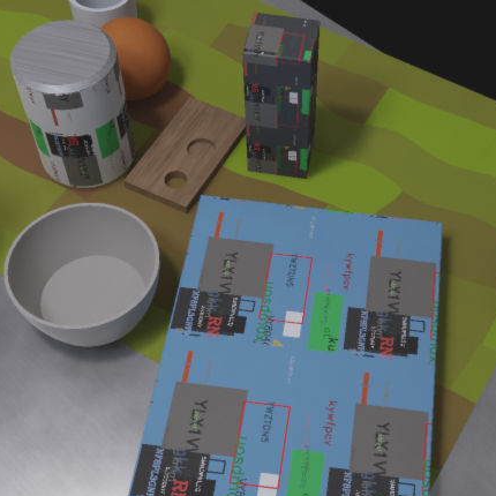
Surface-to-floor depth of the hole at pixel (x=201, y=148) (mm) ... 5
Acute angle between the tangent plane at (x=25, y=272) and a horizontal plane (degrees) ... 74
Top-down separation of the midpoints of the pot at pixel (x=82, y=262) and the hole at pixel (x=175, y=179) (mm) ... 118
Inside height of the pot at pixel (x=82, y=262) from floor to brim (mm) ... 45
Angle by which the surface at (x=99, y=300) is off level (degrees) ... 0
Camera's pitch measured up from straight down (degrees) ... 35
